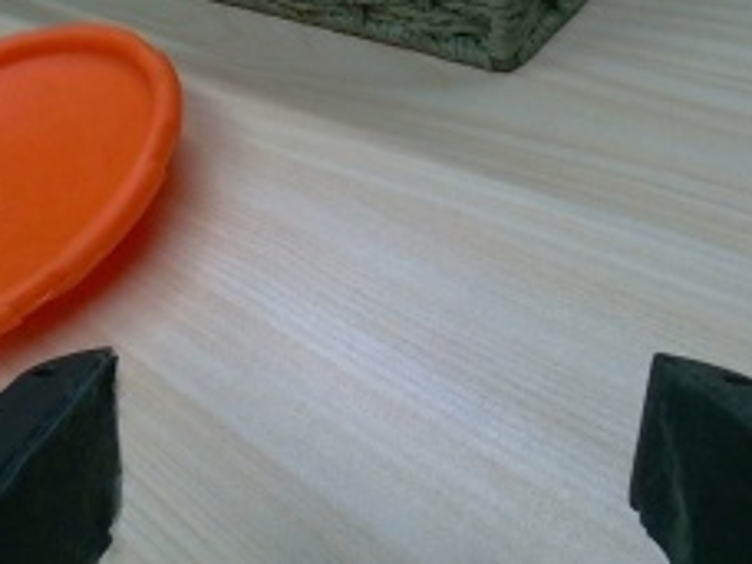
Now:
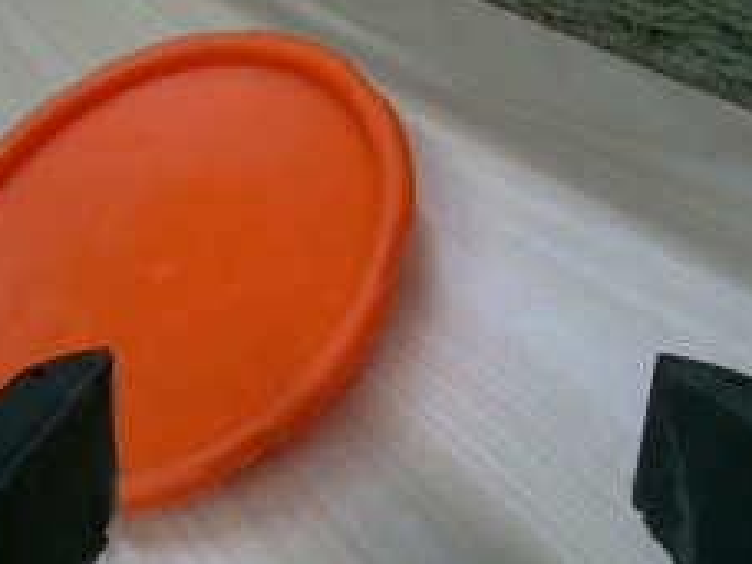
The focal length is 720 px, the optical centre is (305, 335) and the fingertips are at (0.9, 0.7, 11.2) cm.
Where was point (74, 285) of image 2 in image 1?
out of view
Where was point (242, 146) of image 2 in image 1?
[55, 112]
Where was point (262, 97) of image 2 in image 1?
[72, 75]
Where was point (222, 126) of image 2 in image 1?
[39, 101]
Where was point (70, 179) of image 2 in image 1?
out of view
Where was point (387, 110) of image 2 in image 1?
[164, 61]
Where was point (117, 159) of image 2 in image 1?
out of view
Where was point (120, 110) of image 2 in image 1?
out of view
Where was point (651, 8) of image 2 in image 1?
out of view
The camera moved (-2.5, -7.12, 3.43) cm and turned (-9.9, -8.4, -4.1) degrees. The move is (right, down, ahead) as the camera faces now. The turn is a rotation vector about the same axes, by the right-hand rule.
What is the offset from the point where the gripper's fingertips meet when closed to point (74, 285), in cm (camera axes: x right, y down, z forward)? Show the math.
Match in image 1: out of view, so can't triangulate
Depth ≈ 21.0 cm
Right of the camera = (x - centre x) * depth / focal length = (74 - 305) * 21.0 / 720 = -6.7 cm
Down from the camera = (y - centre y) * depth / focal length = (285 - 335) * 21.0 / 720 = -1.5 cm
From the fingertips = (right, down, depth) - fingertips = (-6.7, -1.5, 21.0) - (0.9, 0.7, 11.2) = (-7.6, -2.2, 9.8) cm
Between the fingers? no
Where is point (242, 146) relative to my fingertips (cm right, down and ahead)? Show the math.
Match in image 1: (55, 112)
Lens distortion: small
With the camera's turn undone = (55, 112) rotated by (9.9, 8.4, 4.1) degrees = (176, -36)
Shift in y = -36 - 146 = -182 px
Pixels from centre = -36 - 335 = -371 px
Depth = (focal length * move down - pixels from centre * move ahead) / shift = (720 * (-7.12) - (-371) * 3.43) / (-182) = (-5126.4 - (-1272.53)) / (-182) = -3853.87 / (-182) = 21.2 cm
Right of the camera = (x - centre x) * depth / focal length = (242 - 305) * 21.2 / 720 = -1.9 cm
Down from the camera = (y - centre y) * depth / focal length = (146 - 335) * 21.2 / 720 = -5.6 cm
From the fingertips = (right, down, depth) - fingertips = (-1.9, -5.6, 21.2) - (0.9, 0.7, 11.2) = (-2.8, -6.3, 10.0) cm
Between the fingers? no
